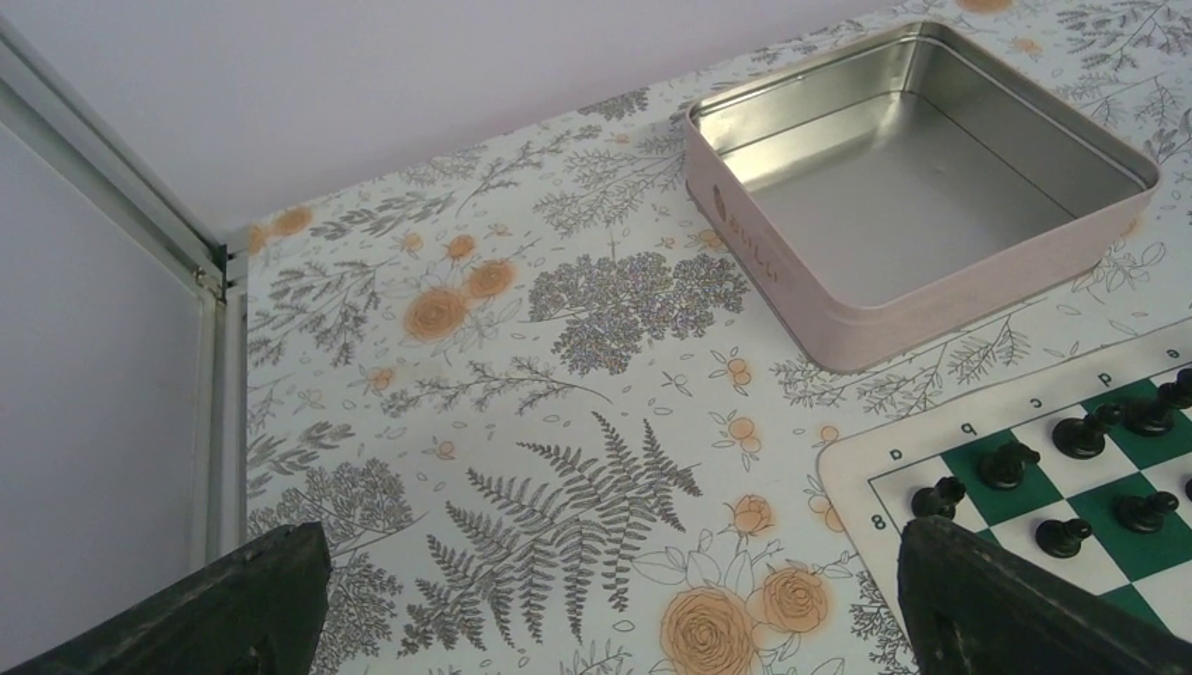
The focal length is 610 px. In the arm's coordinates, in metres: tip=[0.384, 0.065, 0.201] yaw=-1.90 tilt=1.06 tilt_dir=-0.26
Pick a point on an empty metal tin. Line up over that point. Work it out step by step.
Empty metal tin: pixel (914, 155)
Where the gripper would land: below the picture
Offset right in the picture ~ 0.181 m
Offset up in the picture ~ 0.302 m
Picture right, in the arm's axes = (cos(yaw), sin(yaw)) = (cos(-1.90), sin(-1.90)) = (-0.323, -0.946)
Picture up, in the arm's axes = (-sin(yaw), cos(yaw)) = (0.946, -0.323)
Move = offset right * picture right + offset up * picture up = 0.181 * (-0.323, -0.946) + 0.302 * (0.946, -0.323) = (0.227, -0.269) m
Target = tip + move = (0.384, 0.065) + (0.227, -0.269) = (0.611, -0.204) m
Distance to move = sqrt(0.227**2 + (-0.269)**2) = 0.352 m
Lined up to begin with (within 0.02 m)? 0.352 >= 0.02, so no
